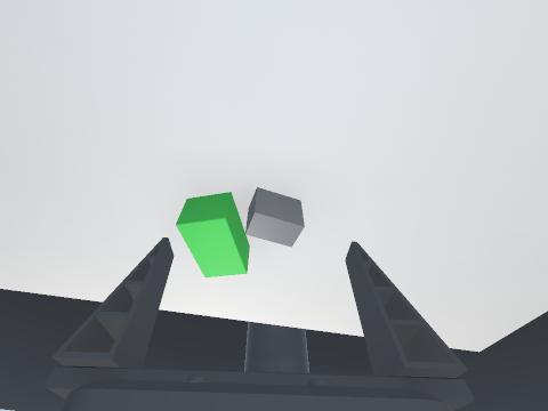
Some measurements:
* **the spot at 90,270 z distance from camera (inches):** 9
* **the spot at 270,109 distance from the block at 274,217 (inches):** 2
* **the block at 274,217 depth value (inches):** 6
